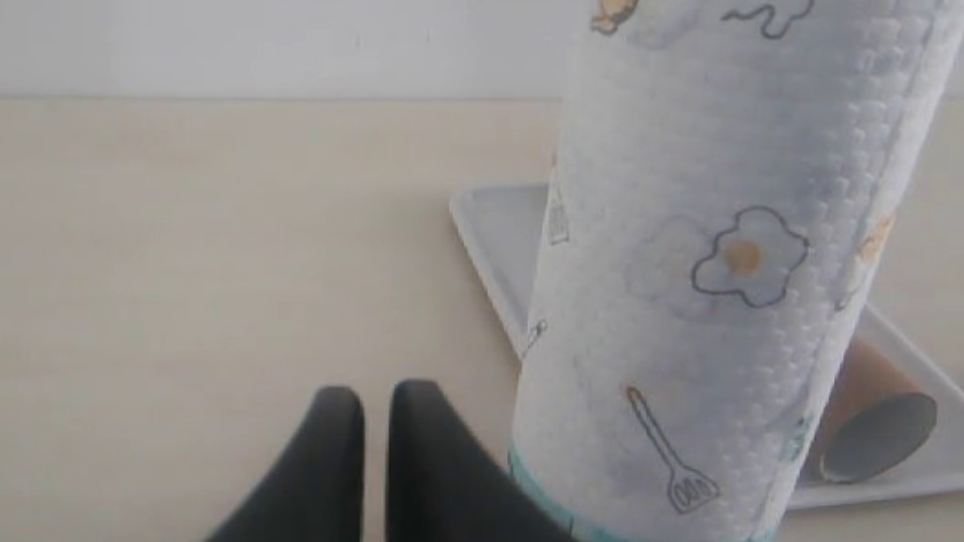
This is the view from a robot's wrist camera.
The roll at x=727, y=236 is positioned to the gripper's right.
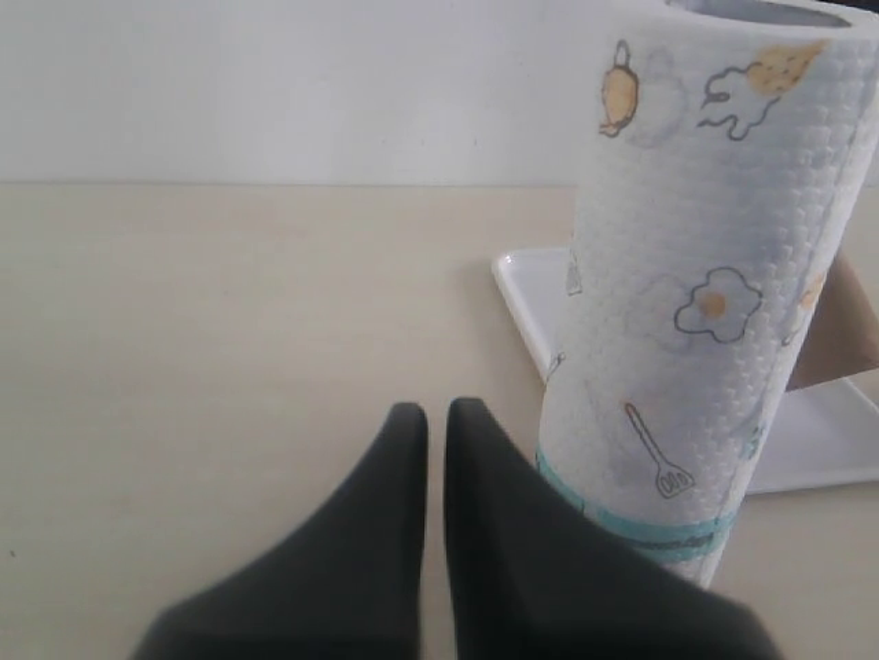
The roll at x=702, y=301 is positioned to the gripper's right.
